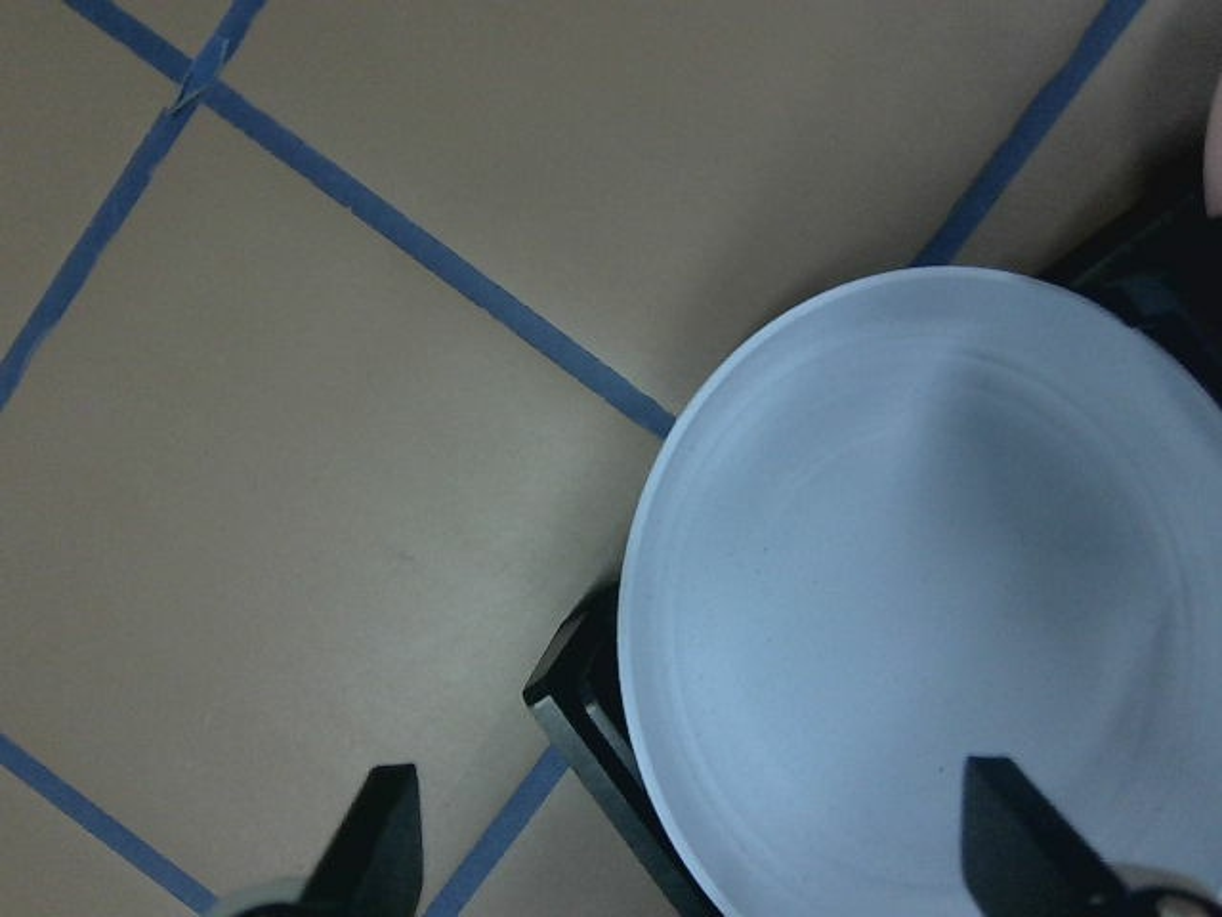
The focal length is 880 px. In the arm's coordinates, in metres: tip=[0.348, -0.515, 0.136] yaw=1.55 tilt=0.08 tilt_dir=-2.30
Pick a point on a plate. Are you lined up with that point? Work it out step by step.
Plate: at (927, 539)
Spot straight below the gripper: (680, 636)
Offset right in the image ≈ 0.076 m
Offset up in the image ≈ 0.027 m
Image right, in the arm's axes = (cos(yaw), sin(yaw)) = (cos(1.55), sin(1.55)) = (0.021, 1.000)
Image up, in the arm's axes = (-sin(yaw), cos(yaw)) = (-1.000, 0.021)
Move = offset right × image right + offset up × image up = 0.076 × (0.021, 1.000) + 0.027 × (-1.000, 0.021) = (-0.025, 0.077) m
Target = tip + move = (0.348, -0.515) + (-0.025, 0.077) = (0.323, -0.438) m
Length of the move = √((-0.025)² + 0.077²) = 0.081 m
Lined up (within 0.02 m)? 0.081 ≥ 0.02, so no
